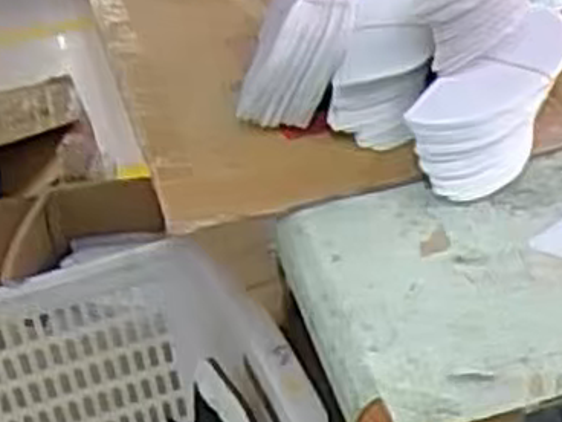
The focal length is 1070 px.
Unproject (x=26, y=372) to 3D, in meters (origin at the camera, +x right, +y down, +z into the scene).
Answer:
(-0.231, 0.148, 1.021)

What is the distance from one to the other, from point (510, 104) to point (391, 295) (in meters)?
0.176

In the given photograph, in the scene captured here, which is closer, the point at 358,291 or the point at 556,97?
the point at 358,291

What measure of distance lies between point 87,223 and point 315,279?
0.918 m

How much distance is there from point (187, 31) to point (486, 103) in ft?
1.405

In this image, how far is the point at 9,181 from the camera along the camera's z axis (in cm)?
180.1

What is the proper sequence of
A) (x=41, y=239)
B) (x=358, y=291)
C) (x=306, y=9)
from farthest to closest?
(x=41, y=239) → (x=306, y=9) → (x=358, y=291)

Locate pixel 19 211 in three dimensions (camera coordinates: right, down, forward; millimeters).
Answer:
(-380, 0, 1625)

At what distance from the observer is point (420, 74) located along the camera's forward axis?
815mm

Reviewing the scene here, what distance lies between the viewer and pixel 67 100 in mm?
1915

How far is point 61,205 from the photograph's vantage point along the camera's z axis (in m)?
1.590

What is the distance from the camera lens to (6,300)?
98.5 centimetres

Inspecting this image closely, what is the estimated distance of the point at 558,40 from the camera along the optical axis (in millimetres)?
822

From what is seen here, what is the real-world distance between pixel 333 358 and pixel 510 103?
0.237m

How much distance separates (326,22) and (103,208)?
0.752 metres

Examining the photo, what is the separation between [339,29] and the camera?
0.865 m

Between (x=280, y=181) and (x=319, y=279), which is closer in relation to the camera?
(x=319, y=279)

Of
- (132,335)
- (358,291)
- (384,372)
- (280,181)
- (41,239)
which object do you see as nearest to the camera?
(384,372)

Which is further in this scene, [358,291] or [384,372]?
[358,291]

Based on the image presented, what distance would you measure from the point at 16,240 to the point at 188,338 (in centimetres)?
67.0

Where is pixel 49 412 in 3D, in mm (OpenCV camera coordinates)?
(-216, 190, 1047)

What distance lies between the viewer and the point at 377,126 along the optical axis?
2.676 feet

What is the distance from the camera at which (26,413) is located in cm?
104.0
